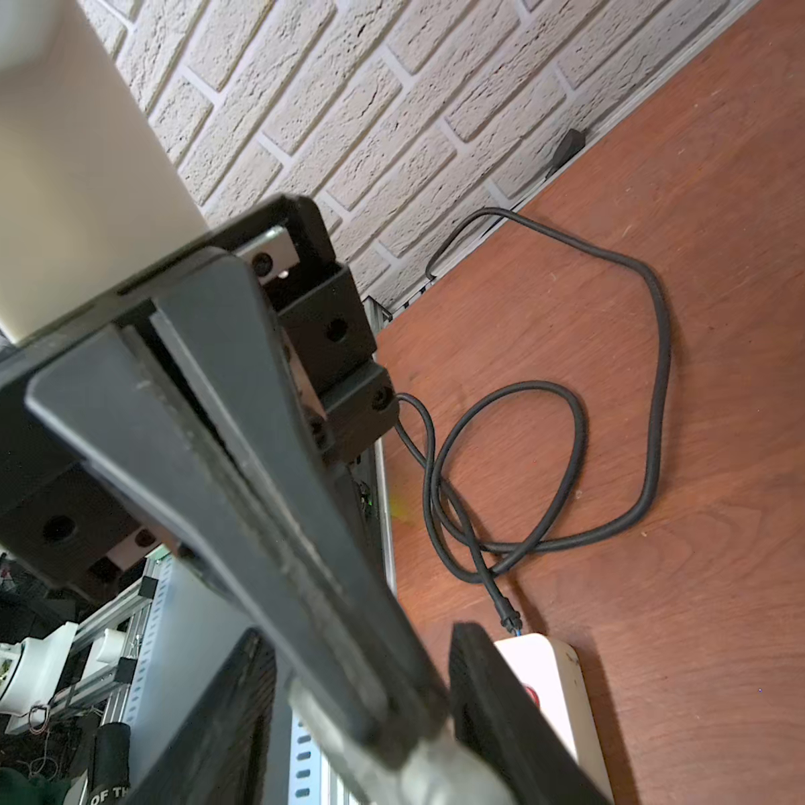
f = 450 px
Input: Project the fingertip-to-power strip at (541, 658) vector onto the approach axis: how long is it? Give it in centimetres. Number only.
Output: 9.8
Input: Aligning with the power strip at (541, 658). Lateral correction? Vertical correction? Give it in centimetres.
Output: right 9.4 / down 14.1
